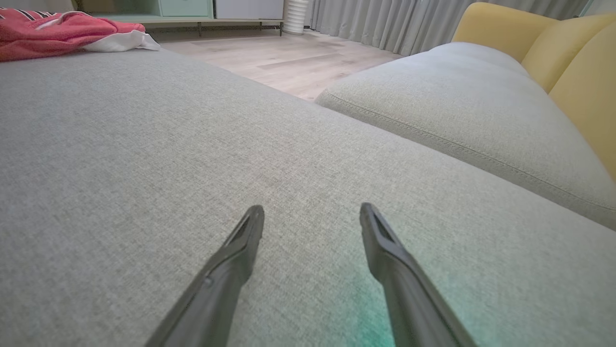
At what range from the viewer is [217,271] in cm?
7.2

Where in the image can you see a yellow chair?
[577, 62]

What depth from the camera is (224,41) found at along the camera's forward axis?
2.079 meters

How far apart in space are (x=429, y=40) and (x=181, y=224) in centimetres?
360.6

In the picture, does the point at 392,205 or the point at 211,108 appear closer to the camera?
the point at 392,205

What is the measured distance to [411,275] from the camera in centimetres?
7.1

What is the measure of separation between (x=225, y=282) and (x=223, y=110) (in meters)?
0.180

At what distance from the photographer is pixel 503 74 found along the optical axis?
785 mm

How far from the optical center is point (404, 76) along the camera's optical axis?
51.2 cm

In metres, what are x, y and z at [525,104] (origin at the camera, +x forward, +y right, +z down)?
(0.513, 0.489, -0.199)

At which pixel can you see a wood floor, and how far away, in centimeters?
(288, 58), 197.8 centimeters

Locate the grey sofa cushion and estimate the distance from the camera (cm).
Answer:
[120,169], 13.4 cm

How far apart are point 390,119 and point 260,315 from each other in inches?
15.69

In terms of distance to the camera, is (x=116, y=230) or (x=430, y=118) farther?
(x=430, y=118)

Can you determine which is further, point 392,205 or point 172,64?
point 172,64

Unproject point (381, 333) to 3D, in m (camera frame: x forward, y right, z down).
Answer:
(0.090, 0.028, 0.054)

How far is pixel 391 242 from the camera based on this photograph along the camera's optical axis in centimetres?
8.3

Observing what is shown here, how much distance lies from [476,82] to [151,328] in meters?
0.742

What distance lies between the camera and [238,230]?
90 mm

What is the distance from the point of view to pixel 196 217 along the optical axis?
0.382ft
